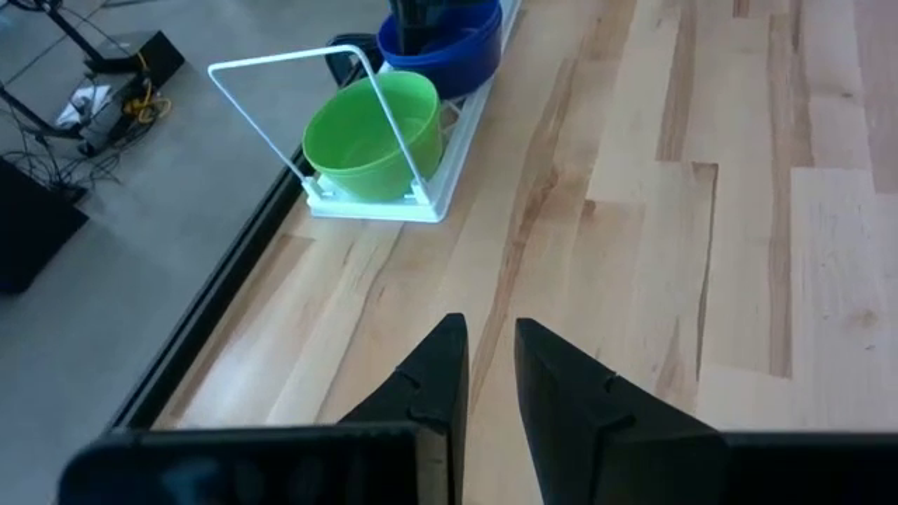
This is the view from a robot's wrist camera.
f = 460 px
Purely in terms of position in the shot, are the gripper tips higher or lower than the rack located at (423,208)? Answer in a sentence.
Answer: In the shot, the gripper tips appear lower than the rack located at (423,208).
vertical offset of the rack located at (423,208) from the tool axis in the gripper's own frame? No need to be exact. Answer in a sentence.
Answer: The up/down offset of the rack located at (423,208) from the tool axis, in the tool frame, is 0.03 m down.
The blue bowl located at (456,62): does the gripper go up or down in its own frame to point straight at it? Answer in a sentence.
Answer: In the gripper frame, pointing straight at the blue bowl located at (456,62) requires the gripper to move up.
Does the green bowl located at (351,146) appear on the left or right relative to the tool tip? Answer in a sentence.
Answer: In the photo, the green bowl located at (351,146) is found to the left of the gripper.
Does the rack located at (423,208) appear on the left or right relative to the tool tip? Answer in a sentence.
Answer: In the photo, the rack is found to the left of the gripper.
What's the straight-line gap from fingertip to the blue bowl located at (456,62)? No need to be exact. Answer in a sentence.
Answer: Measured from the fingertips, the blue bowl located at (456,62) is 0.35 m away.
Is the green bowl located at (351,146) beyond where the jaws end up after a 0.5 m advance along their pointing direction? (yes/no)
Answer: No.
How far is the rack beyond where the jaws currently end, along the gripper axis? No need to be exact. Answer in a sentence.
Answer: The axial distance from the jaws to the rack is 0.26 m.
